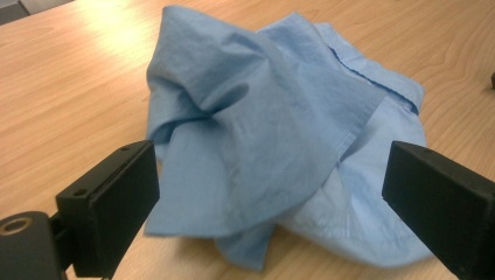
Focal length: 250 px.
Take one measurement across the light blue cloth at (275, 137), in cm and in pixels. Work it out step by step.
True span ~ 23.4 cm
Endpoints: (148, 137), (422, 139)
Apparent span = sqrt((422 - 148)**2 + (139 - 137)**2) = 274 px
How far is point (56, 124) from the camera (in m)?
0.233
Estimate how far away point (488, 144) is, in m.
0.234
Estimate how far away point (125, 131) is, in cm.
23.1
